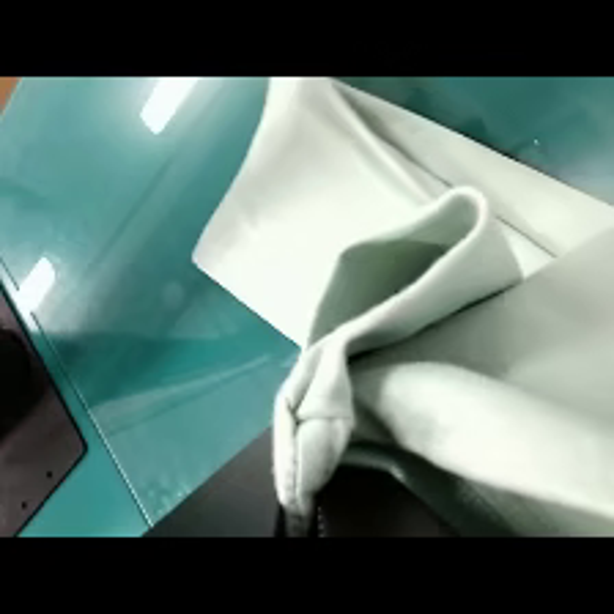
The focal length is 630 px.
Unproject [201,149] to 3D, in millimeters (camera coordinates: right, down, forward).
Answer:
(-58, -171, 561)

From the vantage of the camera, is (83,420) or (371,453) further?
(83,420)

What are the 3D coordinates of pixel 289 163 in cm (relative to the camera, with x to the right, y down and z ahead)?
(1.7, -13.5, 47.7)

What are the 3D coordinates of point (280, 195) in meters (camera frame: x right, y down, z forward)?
(0.011, -0.111, 0.481)

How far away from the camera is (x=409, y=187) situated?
0.418m

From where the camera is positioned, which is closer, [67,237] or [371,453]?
[371,453]

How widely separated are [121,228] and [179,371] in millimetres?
161

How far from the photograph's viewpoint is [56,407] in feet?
2.171

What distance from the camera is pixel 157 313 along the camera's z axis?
58.2 cm

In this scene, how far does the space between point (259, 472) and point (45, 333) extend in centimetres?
59.8

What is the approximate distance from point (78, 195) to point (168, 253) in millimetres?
152

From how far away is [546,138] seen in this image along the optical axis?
0.392 metres

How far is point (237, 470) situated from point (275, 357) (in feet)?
1.212

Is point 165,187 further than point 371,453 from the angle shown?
Yes

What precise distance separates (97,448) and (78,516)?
0.246 ft

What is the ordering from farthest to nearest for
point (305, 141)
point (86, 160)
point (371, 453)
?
point (86, 160)
point (305, 141)
point (371, 453)

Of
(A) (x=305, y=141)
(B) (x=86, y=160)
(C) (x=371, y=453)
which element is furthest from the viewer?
(B) (x=86, y=160)

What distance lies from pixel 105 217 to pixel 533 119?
40.4cm

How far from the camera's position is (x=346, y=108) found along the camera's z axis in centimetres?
45.1

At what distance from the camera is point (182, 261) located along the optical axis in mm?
567

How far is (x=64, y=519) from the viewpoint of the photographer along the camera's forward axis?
646 millimetres

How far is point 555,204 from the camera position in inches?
14.63

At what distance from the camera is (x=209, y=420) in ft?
1.767
